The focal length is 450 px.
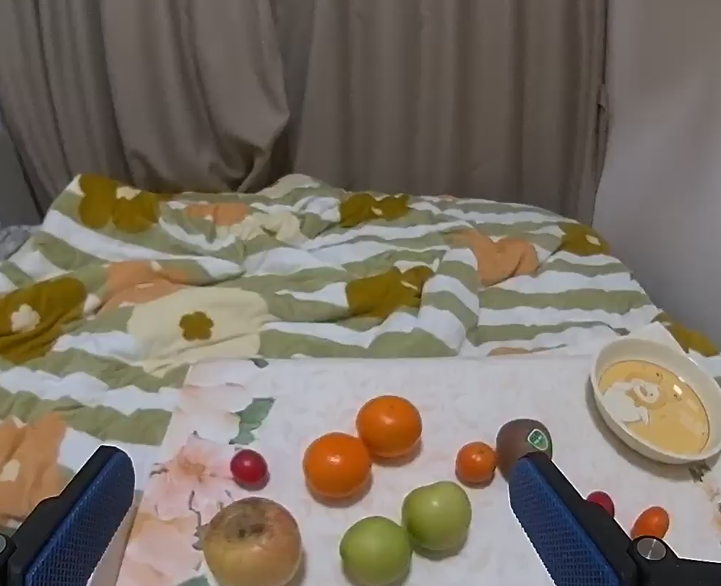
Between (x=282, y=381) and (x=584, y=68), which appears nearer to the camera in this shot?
(x=282, y=381)

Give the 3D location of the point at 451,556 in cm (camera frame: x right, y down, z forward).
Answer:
(7.7, 20.7, 30.4)

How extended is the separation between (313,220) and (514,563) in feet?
3.406

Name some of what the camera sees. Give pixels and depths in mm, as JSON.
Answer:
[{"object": "kiwi", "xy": [524, 441], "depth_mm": 358}, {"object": "small red fruit", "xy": [250, 467], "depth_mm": 350}, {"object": "brownish yellow apple", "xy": [253, 548], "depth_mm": 252}]

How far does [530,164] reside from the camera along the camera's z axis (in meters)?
1.547

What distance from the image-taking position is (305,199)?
1.310 metres

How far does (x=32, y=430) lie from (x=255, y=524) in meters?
0.589

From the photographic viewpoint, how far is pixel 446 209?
135.5cm

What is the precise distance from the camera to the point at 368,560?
0.867ft

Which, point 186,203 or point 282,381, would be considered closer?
point 282,381

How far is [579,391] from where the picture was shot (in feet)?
1.527

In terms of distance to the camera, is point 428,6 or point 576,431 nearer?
point 576,431

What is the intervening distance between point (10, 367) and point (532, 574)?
941 millimetres

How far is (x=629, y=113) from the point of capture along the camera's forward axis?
1166 mm

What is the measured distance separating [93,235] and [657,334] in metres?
1.218

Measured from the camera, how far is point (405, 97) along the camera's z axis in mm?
1403

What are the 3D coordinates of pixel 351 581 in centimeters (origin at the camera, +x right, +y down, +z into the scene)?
(-0.3, 21.7, 28.6)

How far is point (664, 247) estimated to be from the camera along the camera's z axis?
1077 millimetres
